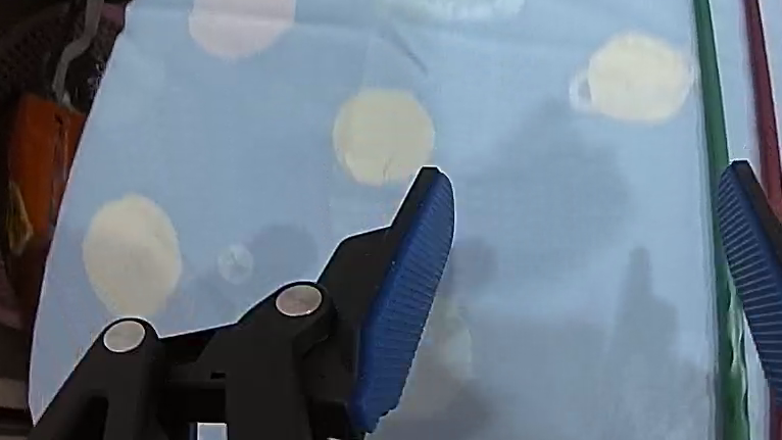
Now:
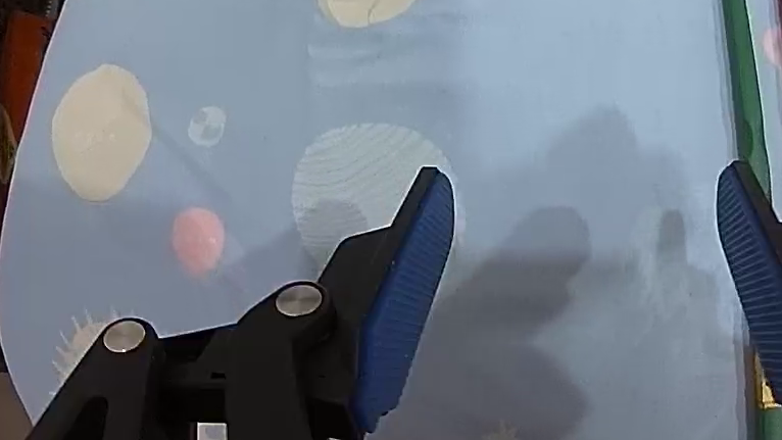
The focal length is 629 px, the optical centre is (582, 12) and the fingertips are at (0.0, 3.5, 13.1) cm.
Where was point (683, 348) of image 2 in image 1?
out of view
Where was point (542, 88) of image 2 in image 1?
[542, 247]
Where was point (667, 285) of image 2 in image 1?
[649, 419]
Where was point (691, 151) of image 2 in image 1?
[674, 305]
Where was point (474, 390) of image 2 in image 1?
out of view
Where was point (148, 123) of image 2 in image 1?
[178, 256]
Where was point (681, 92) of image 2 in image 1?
[667, 253]
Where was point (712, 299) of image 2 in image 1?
[688, 430]
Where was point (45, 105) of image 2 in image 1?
[74, 221]
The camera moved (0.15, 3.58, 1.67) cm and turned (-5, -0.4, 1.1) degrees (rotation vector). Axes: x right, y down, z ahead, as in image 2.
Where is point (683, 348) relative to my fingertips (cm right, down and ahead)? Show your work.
In image 1: out of view, so can't triangulate
Estimated depth ≈ 14.2 cm
Right of the camera ≈ 2.6 cm
Down from the camera ≈ 8.5 cm
Offset = (right, down, depth) − fingertips = (2.6, 8.5, 14.2) − (0.0, 3.5, 13.1) = (2.6, 5.0, 1.1) cm
If I closed now, would that point be between the fingertips? no
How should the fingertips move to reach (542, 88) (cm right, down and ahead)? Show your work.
In image 1: (542, 247)
Lens distortion: too large to triangulate
Estimated depth ≈ 17.4 cm
Right of the camera = (x − centre x) × depth ÷ focal length = (542 − 582) × 17.4 ÷ 629 = -1.1 cm
Down from the camera = (y − centre y) × depth ÷ focal length = (88 − 12) × 17.4 ÷ 629 = 2.1 cm
Offset = (right, down, depth) − fingertips = (-1.1, 2.1, 17.4) − (0.0, 3.5, 13.1) = (-1.1, -1.4, 4.3) cm
If I closed now, would that point be between the fingertips? no
